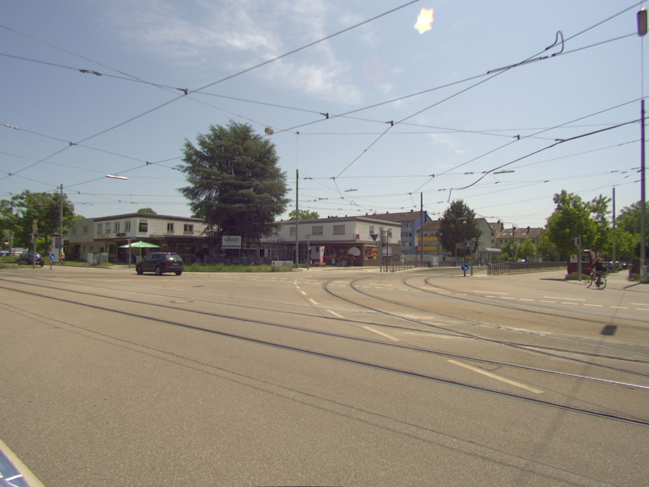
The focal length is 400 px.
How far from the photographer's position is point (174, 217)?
5936 centimetres

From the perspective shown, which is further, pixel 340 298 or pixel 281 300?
pixel 340 298

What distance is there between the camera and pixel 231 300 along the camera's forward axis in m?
13.1

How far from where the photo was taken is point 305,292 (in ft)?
55.3

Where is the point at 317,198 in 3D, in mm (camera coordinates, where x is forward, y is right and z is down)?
(26851, -478, -2882)

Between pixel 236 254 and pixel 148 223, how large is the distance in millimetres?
14549

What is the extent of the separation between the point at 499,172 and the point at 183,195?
3665 centimetres

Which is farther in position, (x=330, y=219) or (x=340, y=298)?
(x=330, y=219)

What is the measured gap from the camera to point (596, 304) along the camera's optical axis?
14884 millimetres

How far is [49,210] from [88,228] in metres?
6.55

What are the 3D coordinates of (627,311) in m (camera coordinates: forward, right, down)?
(13.12, 9.35, 2.05)

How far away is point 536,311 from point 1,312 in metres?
14.4

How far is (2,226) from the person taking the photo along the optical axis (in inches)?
2523

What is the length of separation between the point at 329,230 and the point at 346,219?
350cm

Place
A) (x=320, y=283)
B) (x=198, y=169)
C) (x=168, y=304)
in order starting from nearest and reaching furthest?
1. (x=168, y=304)
2. (x=320, y=283)
3. (x=198, y=169)

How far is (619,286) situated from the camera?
86.6 ft

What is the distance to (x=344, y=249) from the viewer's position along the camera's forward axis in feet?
205

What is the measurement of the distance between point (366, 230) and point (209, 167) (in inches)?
967

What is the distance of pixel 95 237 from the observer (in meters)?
62.5

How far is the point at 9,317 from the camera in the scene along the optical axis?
8435 millimetres

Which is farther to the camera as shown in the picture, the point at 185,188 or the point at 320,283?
the point at 185,188

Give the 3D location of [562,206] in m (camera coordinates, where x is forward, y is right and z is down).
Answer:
(36.49, 20.60, -3.10)

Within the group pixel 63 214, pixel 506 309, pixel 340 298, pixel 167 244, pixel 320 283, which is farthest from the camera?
pixel 63 214
